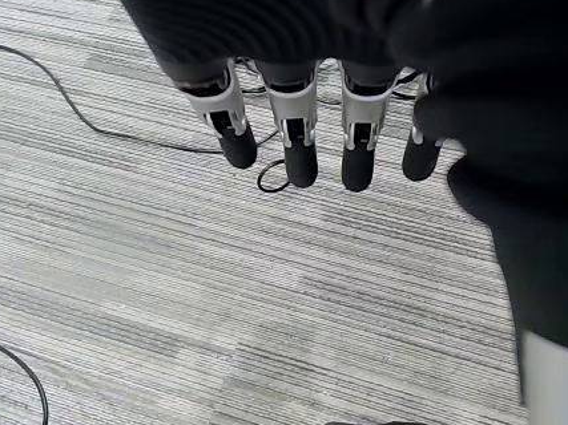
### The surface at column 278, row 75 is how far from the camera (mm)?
Estimated at 113 millimetres.

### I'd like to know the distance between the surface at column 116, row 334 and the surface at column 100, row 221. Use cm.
~17.6 centimetres

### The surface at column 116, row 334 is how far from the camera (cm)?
Roughly 59.4 centimetres.

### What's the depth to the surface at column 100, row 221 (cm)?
66.8 centimetres, roughly.

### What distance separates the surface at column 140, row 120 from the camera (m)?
0.746 metres or so.

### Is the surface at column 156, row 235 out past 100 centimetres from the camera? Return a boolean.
False

